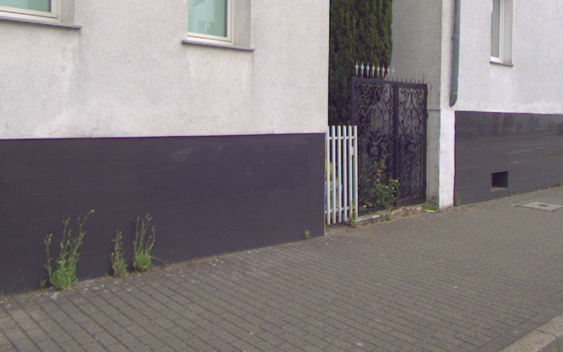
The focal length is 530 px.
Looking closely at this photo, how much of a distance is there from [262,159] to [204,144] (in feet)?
2.51

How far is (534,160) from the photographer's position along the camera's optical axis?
1063cm

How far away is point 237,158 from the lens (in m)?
5.29

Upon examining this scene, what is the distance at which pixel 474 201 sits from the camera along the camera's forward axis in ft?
29.4

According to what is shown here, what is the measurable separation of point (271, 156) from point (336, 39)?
103 inches

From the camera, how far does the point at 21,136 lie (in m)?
3.85

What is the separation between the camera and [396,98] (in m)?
8.51

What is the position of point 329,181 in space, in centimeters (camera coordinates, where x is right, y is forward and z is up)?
(63, 704, -6)

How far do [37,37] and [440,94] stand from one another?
6088 millimetres

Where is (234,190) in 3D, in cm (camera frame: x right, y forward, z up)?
(-47, 533, -13)

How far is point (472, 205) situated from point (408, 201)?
1.32m

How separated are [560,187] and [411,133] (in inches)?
195

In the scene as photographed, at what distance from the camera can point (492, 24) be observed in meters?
9.09

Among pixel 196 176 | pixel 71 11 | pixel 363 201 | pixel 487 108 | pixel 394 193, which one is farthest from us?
pixel 487 108

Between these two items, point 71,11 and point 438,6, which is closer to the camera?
point 71,11

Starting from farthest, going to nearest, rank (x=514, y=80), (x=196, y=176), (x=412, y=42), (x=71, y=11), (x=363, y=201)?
(x=514, y=80) > (x=412, y=42) > (x=363, y=201) > (x=196, y=176) > (x=71, y=11)

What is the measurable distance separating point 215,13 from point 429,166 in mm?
4531

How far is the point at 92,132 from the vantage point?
167 inches

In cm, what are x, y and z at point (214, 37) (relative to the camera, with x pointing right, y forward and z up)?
(-68, 530, 135)

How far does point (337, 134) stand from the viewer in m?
7.78

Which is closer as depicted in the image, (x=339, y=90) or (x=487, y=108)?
(x=339, y=90)

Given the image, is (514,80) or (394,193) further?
(514,80)

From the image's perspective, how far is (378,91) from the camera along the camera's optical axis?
8778 mm
